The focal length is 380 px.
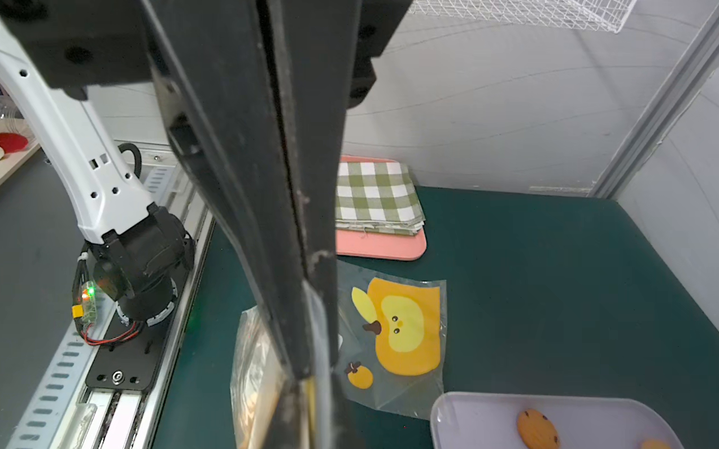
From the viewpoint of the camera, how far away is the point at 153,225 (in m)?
0.367

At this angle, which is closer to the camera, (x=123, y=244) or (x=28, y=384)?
(x=123, y=244)

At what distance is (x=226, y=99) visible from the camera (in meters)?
0.073

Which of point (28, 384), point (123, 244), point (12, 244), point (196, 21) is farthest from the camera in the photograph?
point (12, 244)

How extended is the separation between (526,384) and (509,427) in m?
0.062

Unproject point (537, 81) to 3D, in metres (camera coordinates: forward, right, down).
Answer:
(0.650, 0.285, -0.222)

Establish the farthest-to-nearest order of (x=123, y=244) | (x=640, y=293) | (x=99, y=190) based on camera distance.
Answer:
(x=640, y=293)
(x=123, y=244)
(x=99, y=190)

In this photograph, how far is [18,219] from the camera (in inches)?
19.76

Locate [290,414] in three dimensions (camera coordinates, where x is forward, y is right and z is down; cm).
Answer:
(8.5, -1.5, 3.7)

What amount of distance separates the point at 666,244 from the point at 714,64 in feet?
0.891

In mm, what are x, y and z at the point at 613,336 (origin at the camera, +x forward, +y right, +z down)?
(592, 338, 138)

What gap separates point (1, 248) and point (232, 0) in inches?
24.39

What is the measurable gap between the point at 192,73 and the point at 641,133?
0.849m

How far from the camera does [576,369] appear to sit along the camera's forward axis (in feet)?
1.792

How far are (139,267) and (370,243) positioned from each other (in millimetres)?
343

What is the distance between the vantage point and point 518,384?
0.513 meters

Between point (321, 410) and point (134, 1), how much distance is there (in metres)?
0.088

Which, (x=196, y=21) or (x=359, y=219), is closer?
(x=196, y=21)

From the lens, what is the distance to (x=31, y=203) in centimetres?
52.6

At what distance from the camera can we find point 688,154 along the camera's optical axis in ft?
2.246

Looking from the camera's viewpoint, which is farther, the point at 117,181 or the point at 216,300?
the point at 216,300

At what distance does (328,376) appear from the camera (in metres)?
0.087

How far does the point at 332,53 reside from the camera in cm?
8.1
